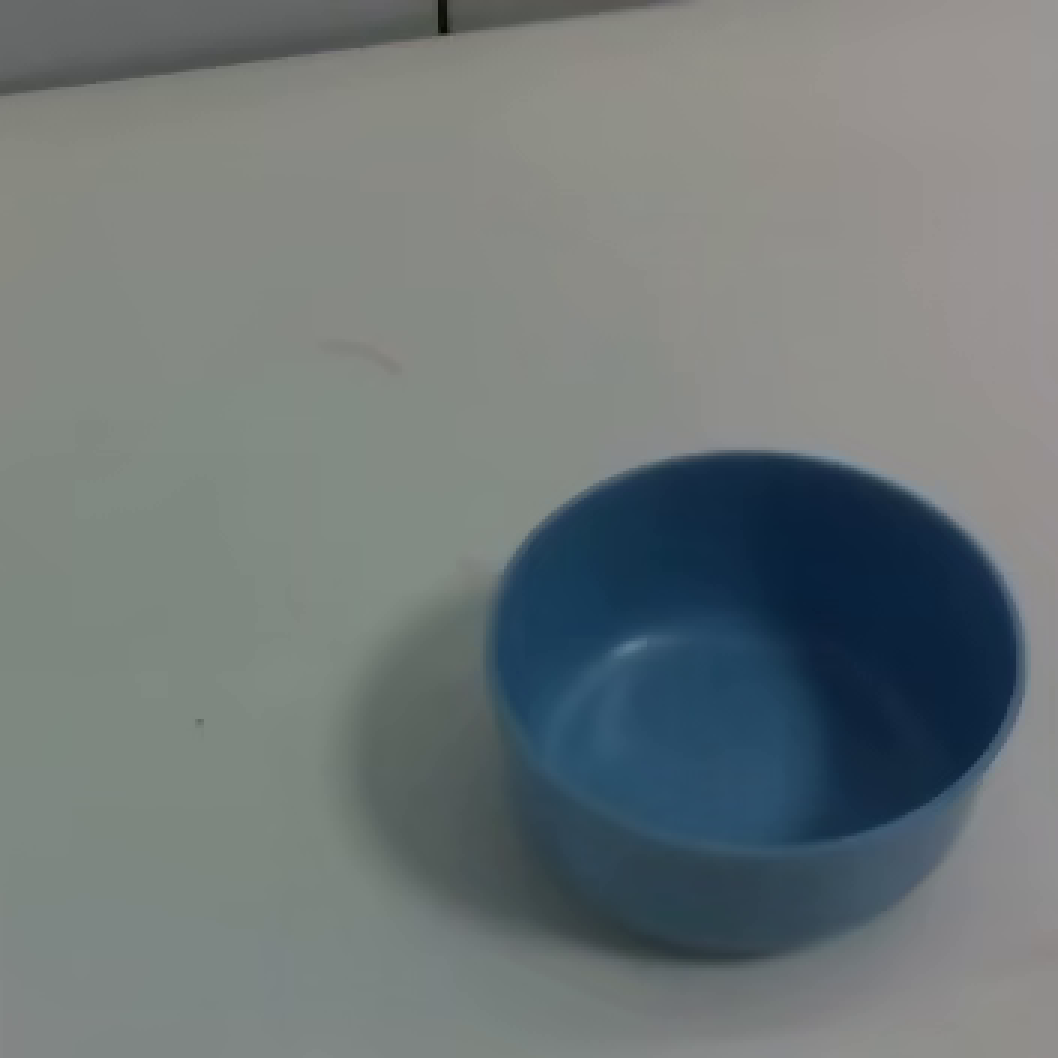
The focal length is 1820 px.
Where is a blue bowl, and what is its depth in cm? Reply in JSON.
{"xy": [759, 651], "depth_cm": 46.7}
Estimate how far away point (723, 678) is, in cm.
46.6
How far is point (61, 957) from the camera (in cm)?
44.0
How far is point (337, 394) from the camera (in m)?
0.56
